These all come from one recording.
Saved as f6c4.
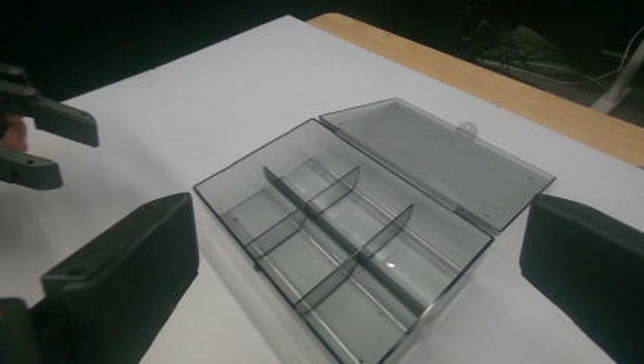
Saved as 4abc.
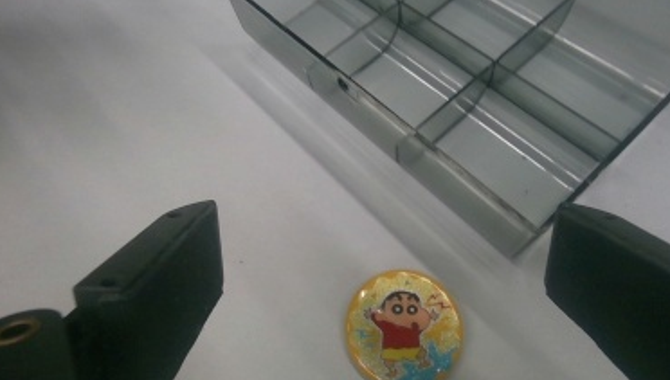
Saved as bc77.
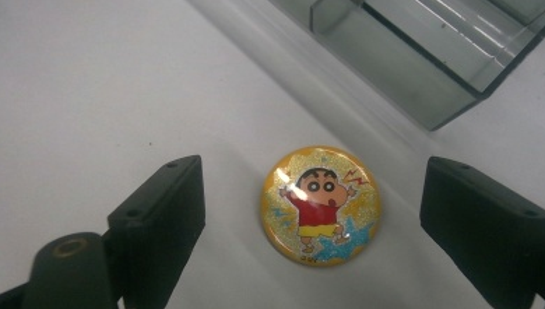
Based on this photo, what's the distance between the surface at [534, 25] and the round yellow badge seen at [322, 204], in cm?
10.9cm

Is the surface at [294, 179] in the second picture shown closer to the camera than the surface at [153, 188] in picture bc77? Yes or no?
no

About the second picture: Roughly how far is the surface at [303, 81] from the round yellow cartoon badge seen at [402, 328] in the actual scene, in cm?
13.4cm

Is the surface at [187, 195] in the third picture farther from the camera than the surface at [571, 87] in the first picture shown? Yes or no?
no

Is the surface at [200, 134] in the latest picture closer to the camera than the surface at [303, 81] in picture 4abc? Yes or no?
yes

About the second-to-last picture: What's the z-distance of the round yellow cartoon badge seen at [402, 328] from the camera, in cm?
14.3cm

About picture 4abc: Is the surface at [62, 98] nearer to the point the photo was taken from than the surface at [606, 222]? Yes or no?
no

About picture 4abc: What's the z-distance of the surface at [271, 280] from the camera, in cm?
16.8cm

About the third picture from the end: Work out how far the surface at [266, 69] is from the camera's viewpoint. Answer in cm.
46.1cm

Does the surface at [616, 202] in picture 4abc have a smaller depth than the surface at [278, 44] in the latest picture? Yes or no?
no

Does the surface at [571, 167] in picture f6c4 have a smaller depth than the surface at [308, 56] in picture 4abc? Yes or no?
no

